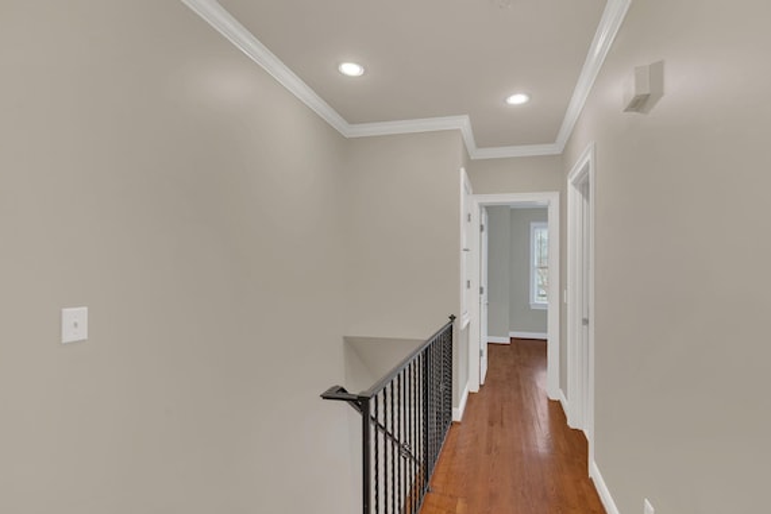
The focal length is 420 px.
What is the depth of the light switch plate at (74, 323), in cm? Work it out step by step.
Edges: (74, 307), (74, 342)
True size ≈ 12.6 cm
Apparent size = 342 - 307 = 35 px
Distance = focal length * true size / apparent size = 420 * 12.6 / 35 = 151.2 cm
